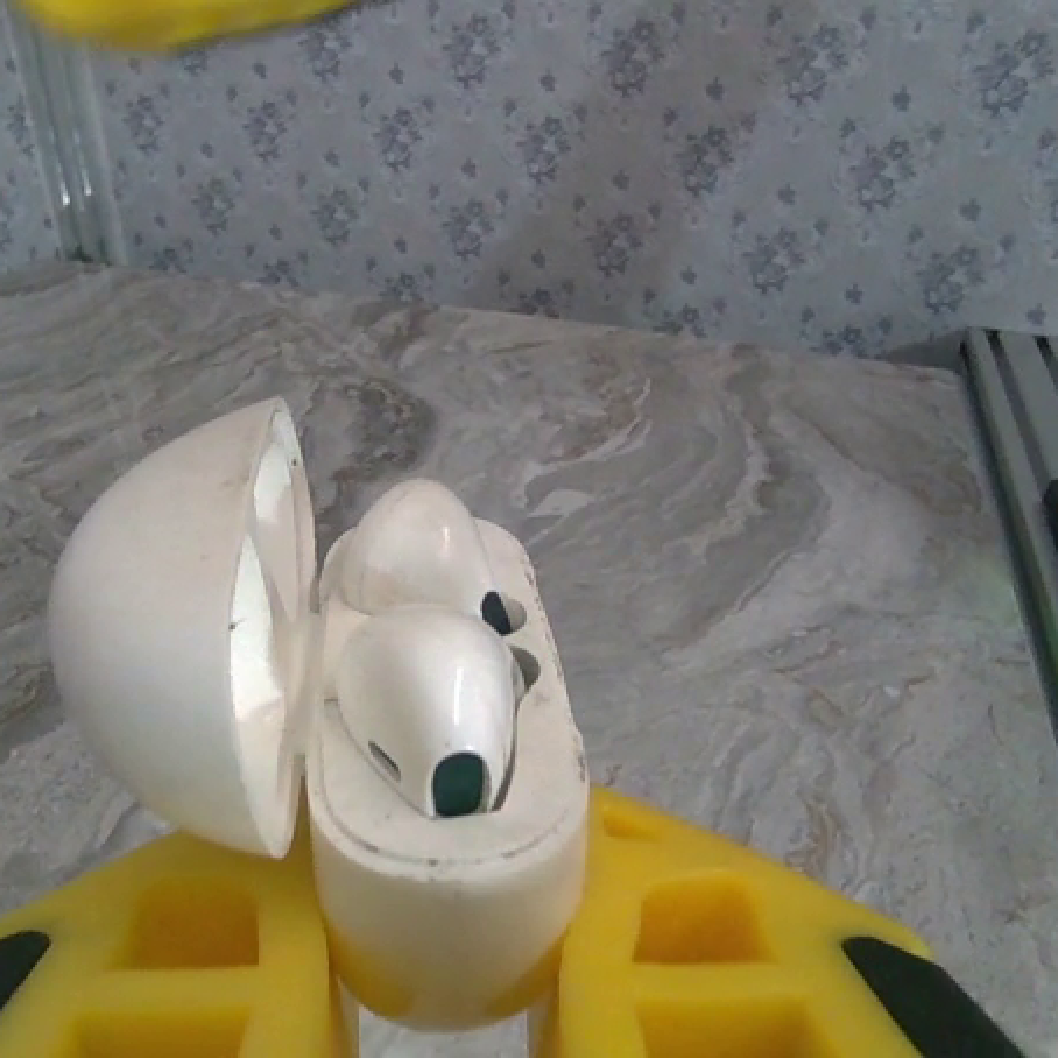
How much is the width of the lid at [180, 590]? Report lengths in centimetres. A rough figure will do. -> Approximately 2 centimetres.
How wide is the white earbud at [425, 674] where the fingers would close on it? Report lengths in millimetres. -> Approximately 13 millimetres.
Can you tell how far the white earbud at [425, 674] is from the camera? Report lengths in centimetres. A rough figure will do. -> Approximately 6 centimetres.
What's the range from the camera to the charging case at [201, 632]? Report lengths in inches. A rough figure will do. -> Approximately 2 inches.
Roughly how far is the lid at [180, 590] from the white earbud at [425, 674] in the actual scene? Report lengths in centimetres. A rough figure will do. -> Approximately 2 centimetres.
